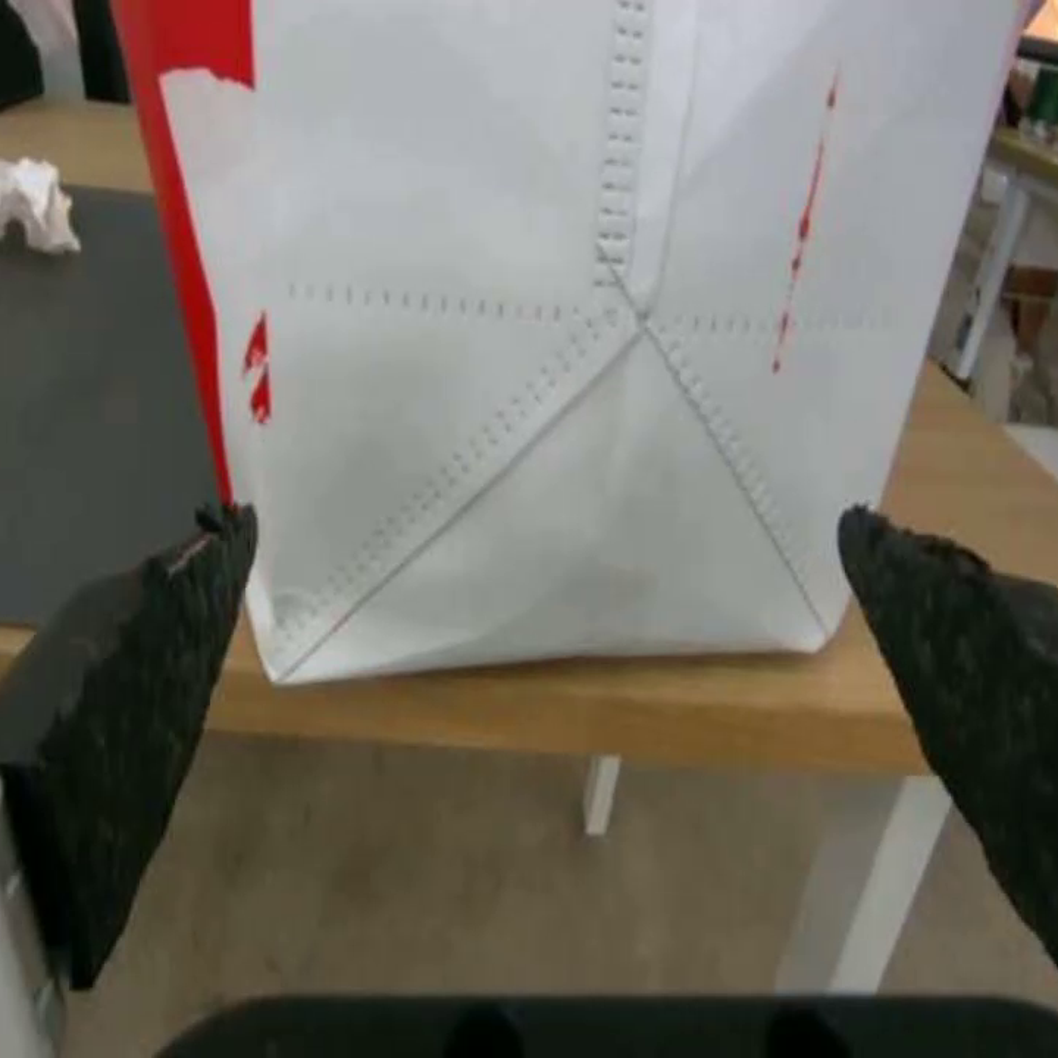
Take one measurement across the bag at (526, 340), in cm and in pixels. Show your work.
True size ≈ 22.6 cm
Edges: (191, 340), (925, 340)
Apparent size = 925 - 191 = 734 px
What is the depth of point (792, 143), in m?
0.18
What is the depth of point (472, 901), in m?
1.06
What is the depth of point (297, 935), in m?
0.99
